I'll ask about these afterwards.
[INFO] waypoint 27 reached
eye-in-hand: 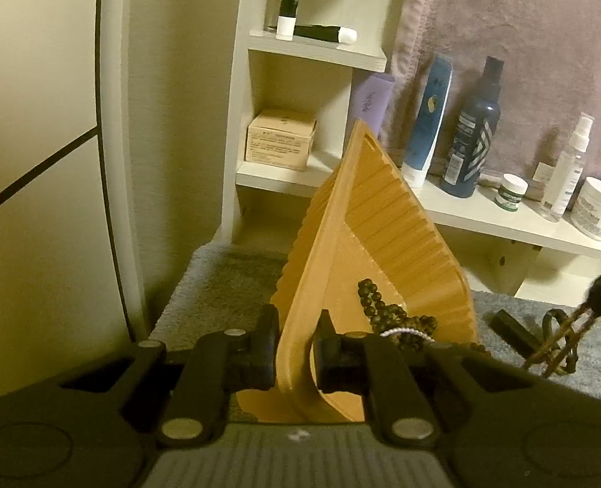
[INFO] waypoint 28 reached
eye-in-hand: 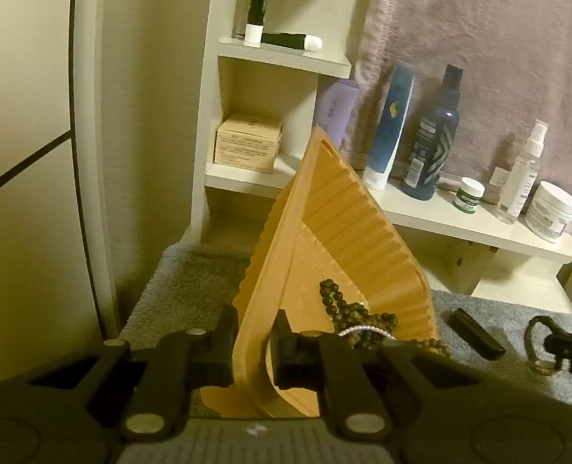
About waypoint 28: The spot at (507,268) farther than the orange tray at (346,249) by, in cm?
14.5 cm.
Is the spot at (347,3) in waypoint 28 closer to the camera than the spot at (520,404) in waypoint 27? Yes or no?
No.
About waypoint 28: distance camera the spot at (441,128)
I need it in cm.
36.1 cm.
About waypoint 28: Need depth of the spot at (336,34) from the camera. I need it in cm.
36.5 cm.
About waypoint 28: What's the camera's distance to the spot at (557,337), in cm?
29.4 cm.
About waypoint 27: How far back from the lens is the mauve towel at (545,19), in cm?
30.6 cm.
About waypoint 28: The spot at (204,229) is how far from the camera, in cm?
41.7 cm.
